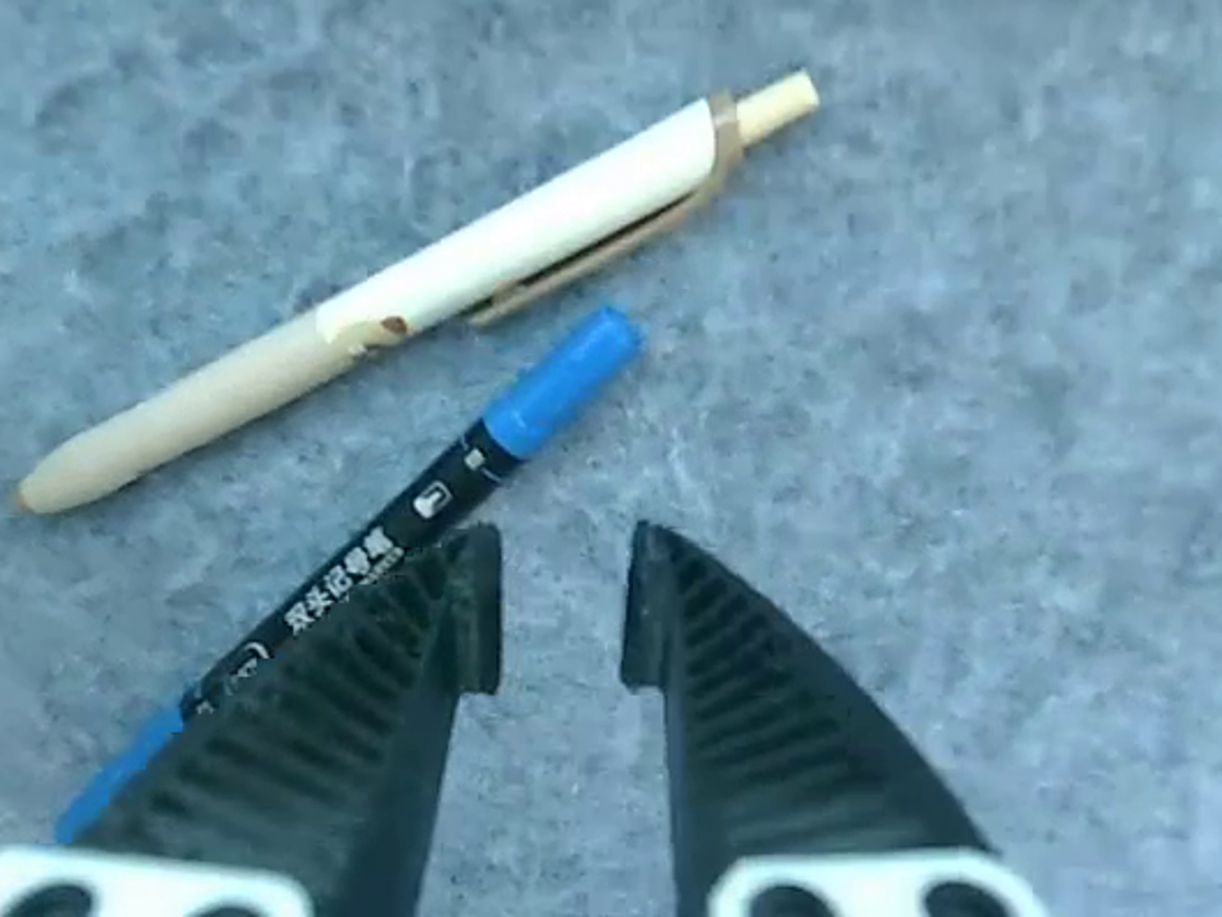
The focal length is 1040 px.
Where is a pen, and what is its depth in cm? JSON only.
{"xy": [622, 199], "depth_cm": 14.4}
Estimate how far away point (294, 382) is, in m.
0.16
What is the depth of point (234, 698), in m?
0.10
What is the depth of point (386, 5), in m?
0.15
